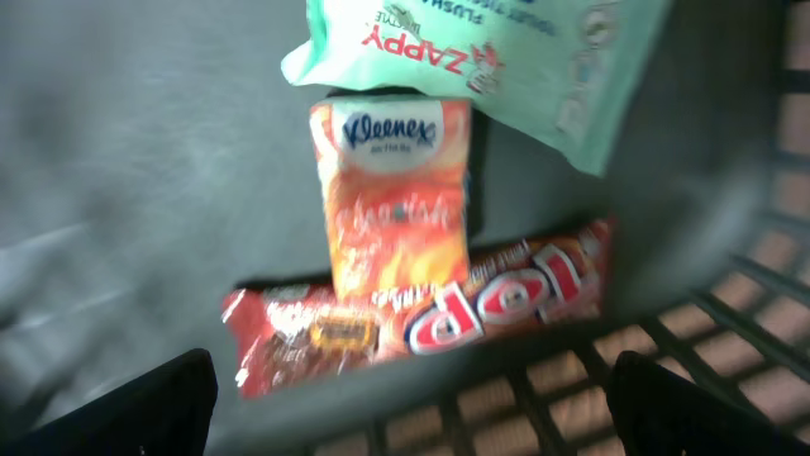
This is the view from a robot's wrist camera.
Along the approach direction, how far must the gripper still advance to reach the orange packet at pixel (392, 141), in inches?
Along where the gripper points, the separation between its tips and the orange packet at pixel (392, 141) is 2.5 inches.
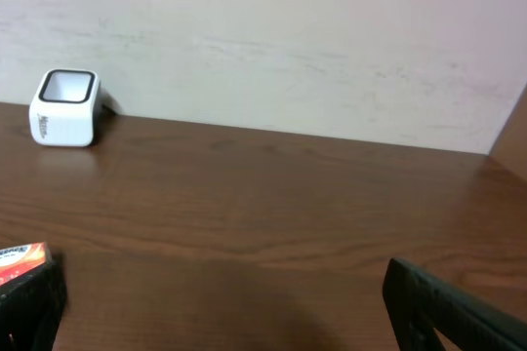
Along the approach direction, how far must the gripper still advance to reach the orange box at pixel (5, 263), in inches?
Along where the gripper points, the separation between its tips and the orange box at pixel (5, 263) is 4.9 inches.
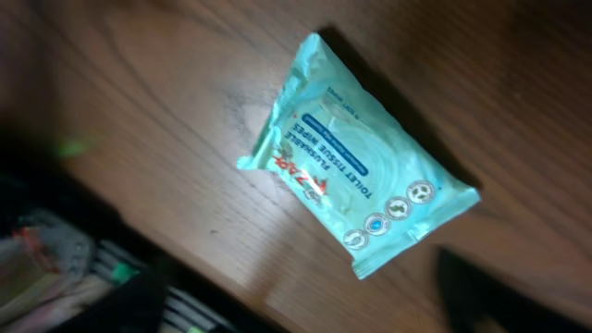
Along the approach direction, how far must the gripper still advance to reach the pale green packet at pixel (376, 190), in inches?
Along where the gripper points, the separation between its tips and the pale green packet at pixel (376, 190) is 2.9 inches.
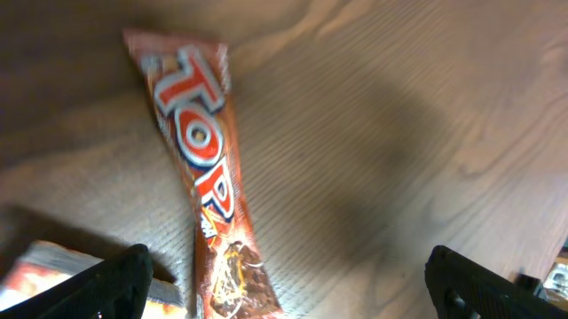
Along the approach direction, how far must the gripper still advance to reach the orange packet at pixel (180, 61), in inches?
Along where the gripper points, the separation between its tips and the orange packet at pixel (180, 61) is 3.0 inches.
